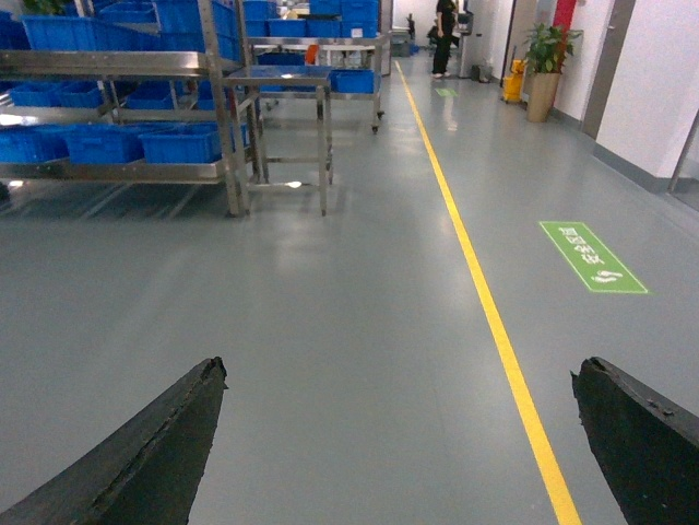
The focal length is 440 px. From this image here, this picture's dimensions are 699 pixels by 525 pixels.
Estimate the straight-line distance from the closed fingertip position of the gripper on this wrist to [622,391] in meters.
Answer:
0.046

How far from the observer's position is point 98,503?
60mm

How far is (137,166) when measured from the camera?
2355 millimetres

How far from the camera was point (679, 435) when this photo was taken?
0.075m

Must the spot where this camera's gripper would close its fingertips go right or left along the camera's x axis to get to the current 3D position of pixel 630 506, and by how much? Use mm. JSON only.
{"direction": "right", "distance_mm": 44}

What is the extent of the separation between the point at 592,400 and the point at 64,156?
3088mm

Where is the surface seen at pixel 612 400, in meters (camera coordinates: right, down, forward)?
(0.051, 0.026, 0.088)

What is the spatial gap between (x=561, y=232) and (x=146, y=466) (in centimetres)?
269.5

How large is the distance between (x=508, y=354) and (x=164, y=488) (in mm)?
1647

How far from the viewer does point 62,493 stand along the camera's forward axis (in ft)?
0.203

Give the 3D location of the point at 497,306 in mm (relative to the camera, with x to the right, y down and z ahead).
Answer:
(594, 147, 1851)

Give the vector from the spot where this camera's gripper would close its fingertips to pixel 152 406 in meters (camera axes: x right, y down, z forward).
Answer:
(-0.047, 0.002, -0.020)

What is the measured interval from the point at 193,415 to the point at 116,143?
2708 mm

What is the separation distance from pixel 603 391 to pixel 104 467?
0.093 m

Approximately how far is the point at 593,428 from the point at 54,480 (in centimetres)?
10.0

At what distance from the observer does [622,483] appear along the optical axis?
0.086 meters

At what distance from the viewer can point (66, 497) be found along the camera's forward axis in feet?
0.200

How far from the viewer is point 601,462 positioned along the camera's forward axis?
9.2 centimetres

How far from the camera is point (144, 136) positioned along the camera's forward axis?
7.577 feet

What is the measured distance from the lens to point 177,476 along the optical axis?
8.0cm

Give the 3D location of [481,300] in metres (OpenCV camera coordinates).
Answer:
(0.538, 0.122, 1.897)
